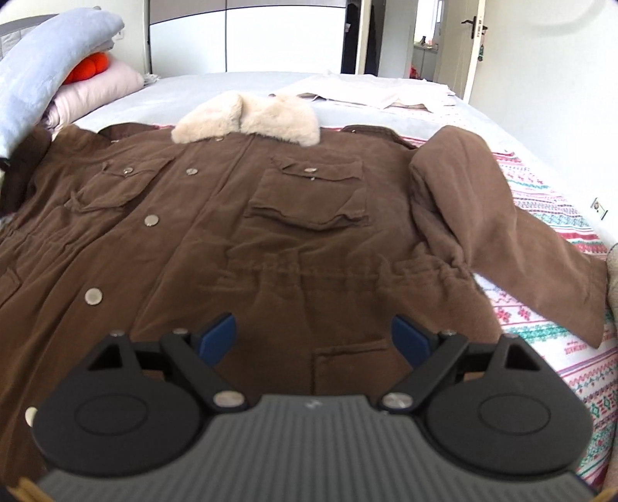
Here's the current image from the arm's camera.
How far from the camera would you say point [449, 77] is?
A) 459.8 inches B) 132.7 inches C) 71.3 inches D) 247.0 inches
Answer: C) 71.3 inches
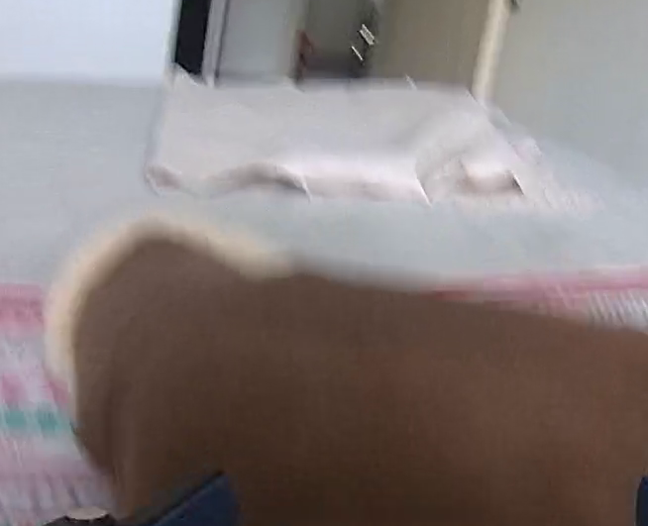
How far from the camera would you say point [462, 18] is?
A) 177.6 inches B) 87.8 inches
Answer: B) 87.8 inches
